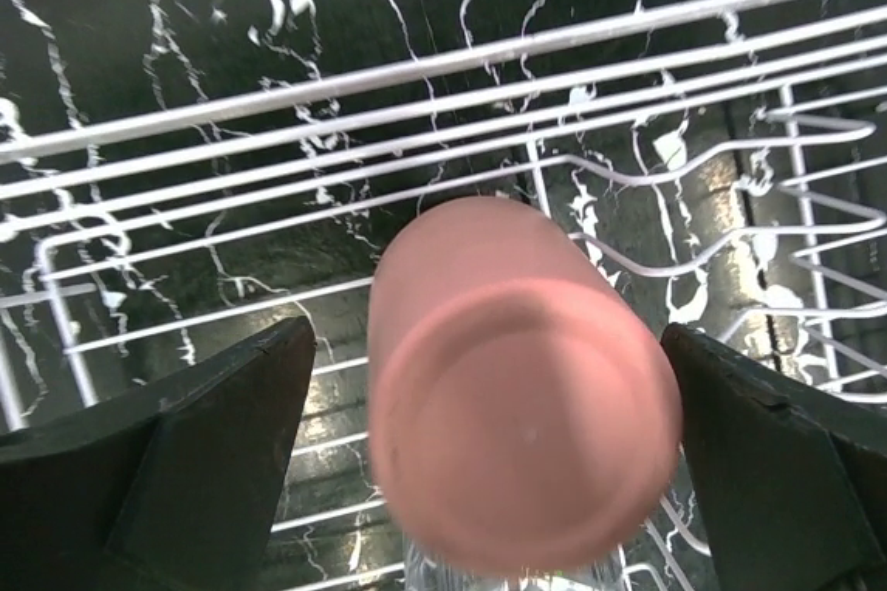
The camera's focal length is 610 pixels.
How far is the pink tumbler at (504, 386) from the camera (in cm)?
11.6
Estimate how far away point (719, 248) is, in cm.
27.4
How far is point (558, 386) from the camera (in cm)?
11.1
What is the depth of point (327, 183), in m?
0.256
